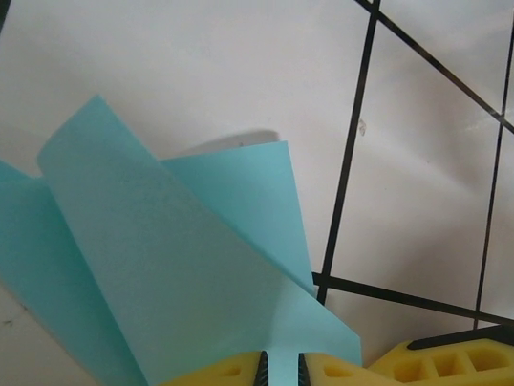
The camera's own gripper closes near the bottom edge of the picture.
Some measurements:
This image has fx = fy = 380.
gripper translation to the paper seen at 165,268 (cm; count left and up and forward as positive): [+2.9, +2.3, +1.1]
